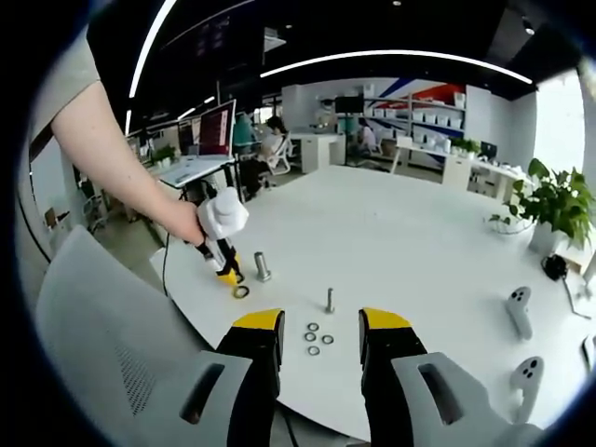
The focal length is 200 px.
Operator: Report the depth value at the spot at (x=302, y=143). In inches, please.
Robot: Depth: 143.6 in.
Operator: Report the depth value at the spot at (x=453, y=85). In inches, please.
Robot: Depth: 124.4 in.
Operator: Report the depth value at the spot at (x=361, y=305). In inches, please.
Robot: Depth: 12.7 in.
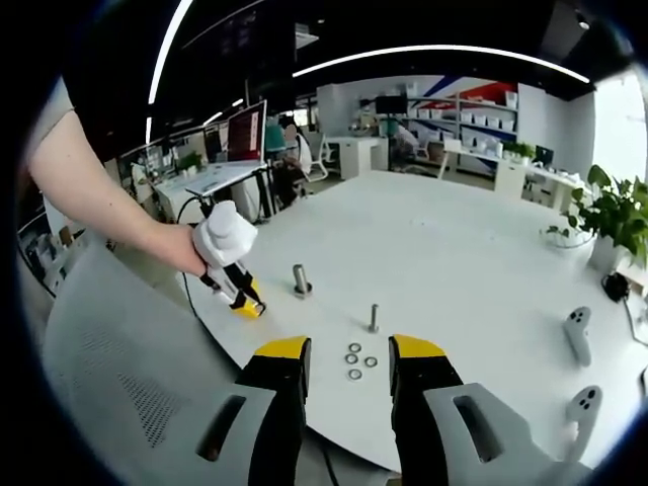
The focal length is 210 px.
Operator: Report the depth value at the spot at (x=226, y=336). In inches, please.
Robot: Depth: 12.0 in.
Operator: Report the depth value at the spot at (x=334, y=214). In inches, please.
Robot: Depth: 27.8 in.
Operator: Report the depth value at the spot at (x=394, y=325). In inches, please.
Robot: Depth: 12.5 in.
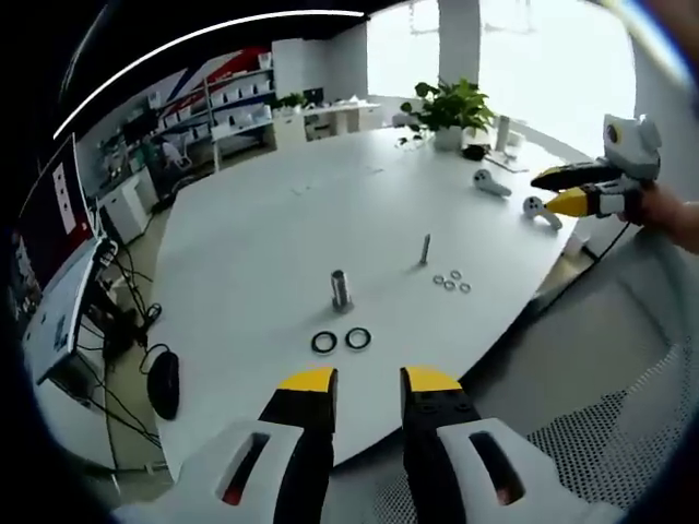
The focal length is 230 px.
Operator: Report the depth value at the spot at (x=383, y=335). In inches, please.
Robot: Depth: 11.5 in.
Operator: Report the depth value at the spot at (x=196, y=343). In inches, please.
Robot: Depth: 10.8 in.
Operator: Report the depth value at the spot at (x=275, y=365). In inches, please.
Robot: Depth: 10.3 in.
